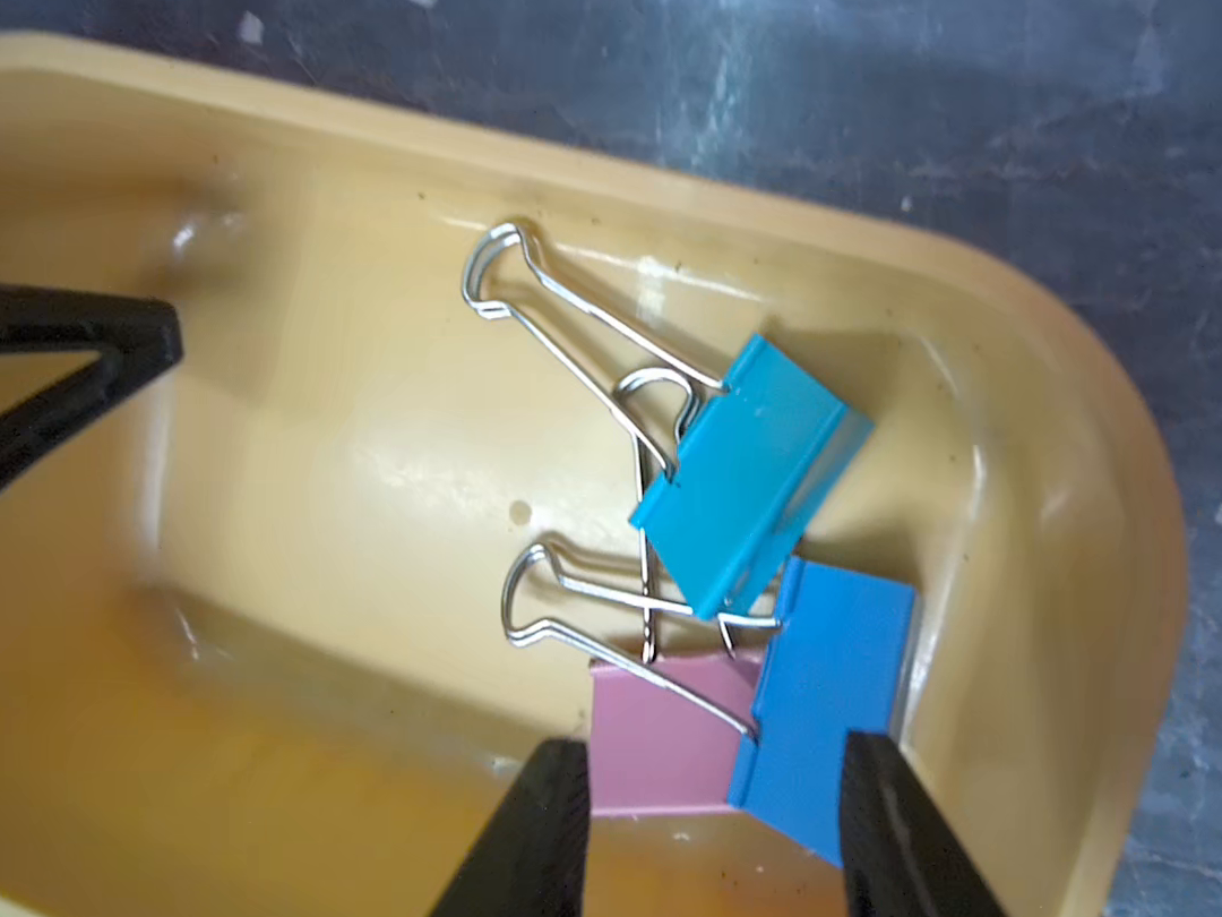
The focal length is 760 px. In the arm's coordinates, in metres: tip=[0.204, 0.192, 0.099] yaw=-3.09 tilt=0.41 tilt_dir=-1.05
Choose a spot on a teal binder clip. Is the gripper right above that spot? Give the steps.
Teal binder clip: pixel (750, 471)
Going straight down, the gripper lands at: (773, 563)
Gap right in the image ≈ -0.006 m
Gap up in the image ≈ 0.019 m
Image right, in the arm's axes = (cos(yaw), sin(yaw)) = (cos(-3.09), sin(-3.09)) = (-0.999, -0.052)
Image up, in the arm's axes = (-sin(yaw), cos(yaw)) = (0.052, -0.999)
Move = gap right × image right + gap up × image up = -0.006 × (-0.999, -0.052) + 0.019 × (0.052, -0.999) = (0.007, -0.019) m
Goal = tip + move = (0.204, 0.192) + (0.007, -0.019) = (0.211, 0.173) m
Distance to move = √(0.007² + (-0.019)²) = 0.02025 m
Lined up (within 0.02 m)? 0.02025 ≥ 0.02, so no
